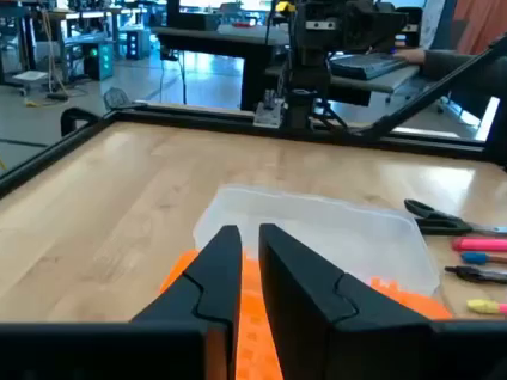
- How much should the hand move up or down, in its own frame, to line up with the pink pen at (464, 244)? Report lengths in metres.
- Down by 0.173 metres
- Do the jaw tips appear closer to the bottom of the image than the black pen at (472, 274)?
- No
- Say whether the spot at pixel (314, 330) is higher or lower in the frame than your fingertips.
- Lower
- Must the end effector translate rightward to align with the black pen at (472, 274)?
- Yes
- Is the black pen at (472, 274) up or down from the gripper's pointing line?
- Down
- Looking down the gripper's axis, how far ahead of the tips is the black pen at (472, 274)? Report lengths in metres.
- 0.228 metres
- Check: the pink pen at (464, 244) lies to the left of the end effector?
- No
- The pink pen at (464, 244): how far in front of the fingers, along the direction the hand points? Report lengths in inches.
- 11.1 inches
